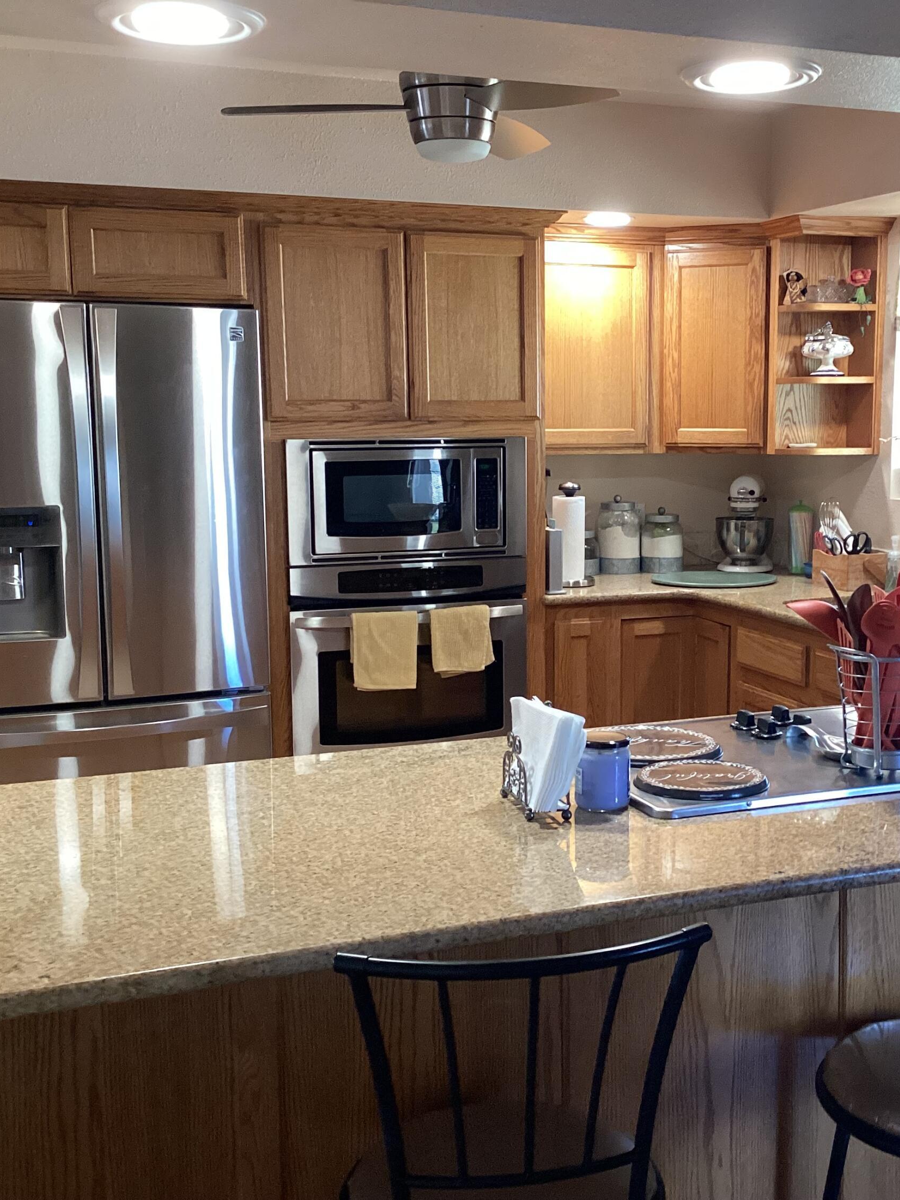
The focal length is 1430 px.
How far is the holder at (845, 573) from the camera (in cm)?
476.4
